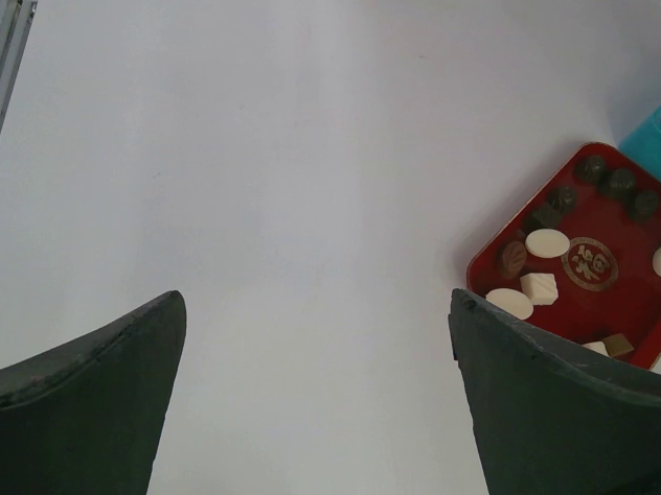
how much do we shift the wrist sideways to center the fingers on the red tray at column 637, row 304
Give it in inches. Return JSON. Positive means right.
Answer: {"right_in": 11.6}
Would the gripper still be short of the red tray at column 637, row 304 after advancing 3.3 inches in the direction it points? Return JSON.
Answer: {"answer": true}
